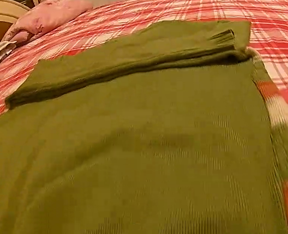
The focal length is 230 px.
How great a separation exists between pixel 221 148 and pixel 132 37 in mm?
359

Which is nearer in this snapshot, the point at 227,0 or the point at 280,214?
the point at 280,214

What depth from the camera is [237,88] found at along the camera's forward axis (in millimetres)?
215

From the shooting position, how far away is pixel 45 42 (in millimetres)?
843

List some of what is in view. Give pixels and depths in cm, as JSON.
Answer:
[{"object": "pink pillow", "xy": [53, 15], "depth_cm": 120.1}, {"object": "sweater", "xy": [131, 156], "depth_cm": 17.5}]

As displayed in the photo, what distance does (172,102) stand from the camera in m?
0.220

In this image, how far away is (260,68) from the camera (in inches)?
9.32

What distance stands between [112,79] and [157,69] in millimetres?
61

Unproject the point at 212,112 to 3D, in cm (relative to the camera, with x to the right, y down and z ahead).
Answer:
(5.7, -0.5, 19.1)

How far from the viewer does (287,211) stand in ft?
0.329

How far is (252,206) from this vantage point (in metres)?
0.112

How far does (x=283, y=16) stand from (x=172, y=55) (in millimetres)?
398

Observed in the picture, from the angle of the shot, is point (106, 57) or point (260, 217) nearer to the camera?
point (260, 217)

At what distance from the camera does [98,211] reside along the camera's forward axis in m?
0.145

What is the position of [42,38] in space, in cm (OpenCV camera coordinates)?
(-50.8, -40.3, 100.0)

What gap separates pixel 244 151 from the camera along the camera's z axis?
147mm

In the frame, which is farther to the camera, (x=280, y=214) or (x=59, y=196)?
(x=59, y=196)

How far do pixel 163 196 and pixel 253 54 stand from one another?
213 millimetres
